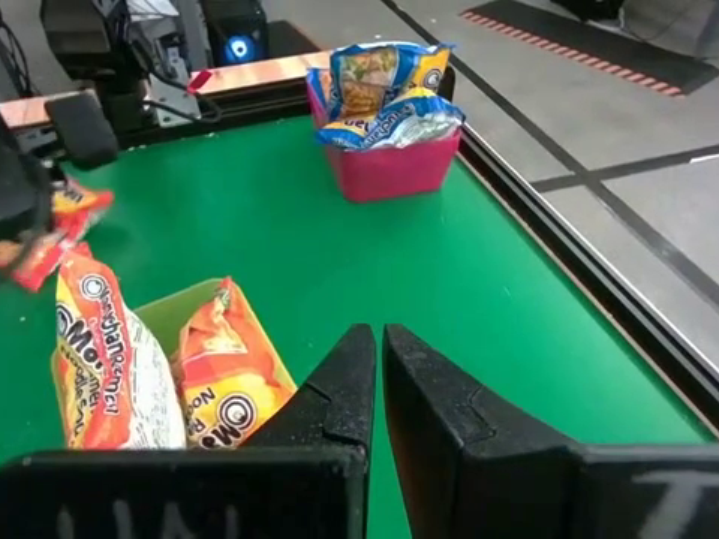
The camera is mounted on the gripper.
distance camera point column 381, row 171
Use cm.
~47.7cm
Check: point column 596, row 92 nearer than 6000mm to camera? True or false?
true
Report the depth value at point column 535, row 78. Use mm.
~2524mm
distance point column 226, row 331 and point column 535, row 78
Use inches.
~103.7in
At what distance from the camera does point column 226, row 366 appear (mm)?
~290mm
